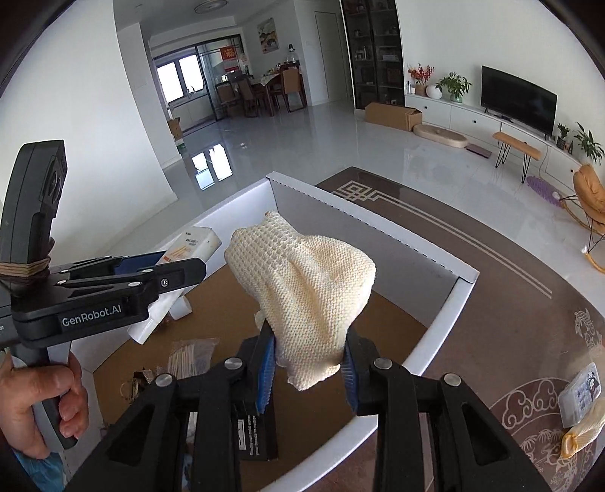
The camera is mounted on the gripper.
Input: Which is further into the scene, the surface at (320, 68) or the surface at (257, 210)?
Output: The surface at (320, 68).
Input: How far away from the viewer does the surface at (109, 223) sit? A rough figure will do. Write numbers in words.
Output: One hundred thirty-eight centimetres.
Input: I need to know which is nearer the camera, the surface at (156, 366) or the surface at (437, 180).
Output: The surface at (156, 366).
Input: Camera-to-surface at (378, 250) range? A rough figure will do. Write numbers in words.
Output: Twenty-four centimetres.
Input: Please tell me the depth of the surface at (148, 236) as seen from the camera. A rough figure will do. Write numbers in words.
Output: One hundred fifty centimetres.
Input: Please compute the straight-line distance between the surface at (378, 250) and the surface at (320, 68). A rough figure will do. Write numbers in words.
Output: Four hundred sixty-seven centimetres.
Input: Can you measure the surface at (437, 180) to the surface at (109, 223)? A rough figure will do. Write numbers in words.
Output: Two hundred sixty-one centimetres.
